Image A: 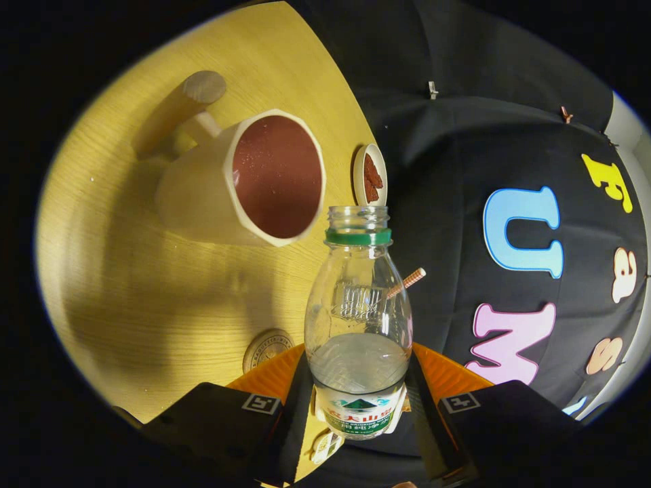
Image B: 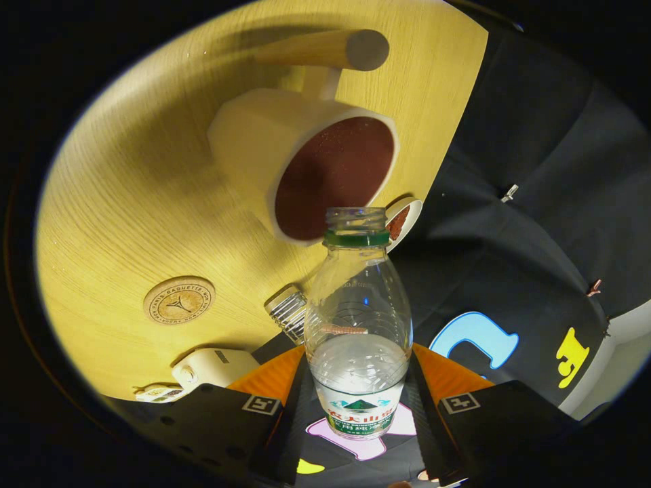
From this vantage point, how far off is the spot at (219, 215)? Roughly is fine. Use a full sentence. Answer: From the lens, the spot at (219, 215) is about 19 centimetres away.
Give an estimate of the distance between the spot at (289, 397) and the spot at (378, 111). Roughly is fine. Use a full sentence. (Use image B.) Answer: The real-world distance between the spot at (289, 397) and the spot at (378, 111) is approximately 31 centimetres.
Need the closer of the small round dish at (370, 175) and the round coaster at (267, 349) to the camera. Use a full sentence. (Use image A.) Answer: Of the small round dish at (370, 175) and the round coaster at (267, 349), nearest the camera position is the round coaster.
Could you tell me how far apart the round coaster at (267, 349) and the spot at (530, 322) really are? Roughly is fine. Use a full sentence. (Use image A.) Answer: The distance from the round coaster at (267, 349) to the spot at (530, 322) is 66 centimetres.
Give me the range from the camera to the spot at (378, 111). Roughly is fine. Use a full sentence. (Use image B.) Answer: The distance between the lens and the spot at (378, 111) is 22 centimetres.
